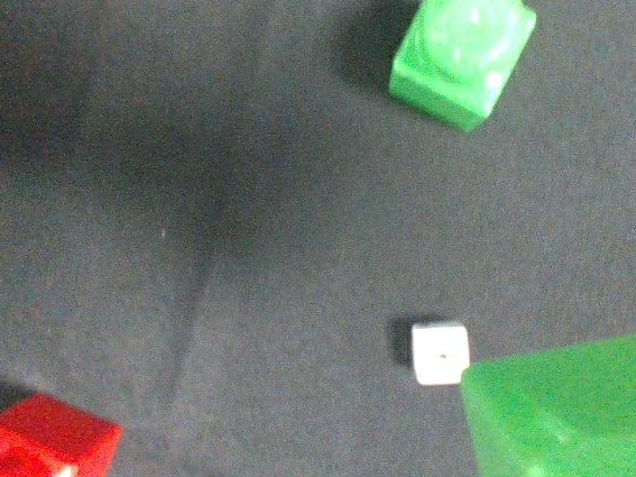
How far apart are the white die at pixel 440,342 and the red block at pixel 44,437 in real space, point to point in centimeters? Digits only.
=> 12.4
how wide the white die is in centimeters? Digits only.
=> 1.8
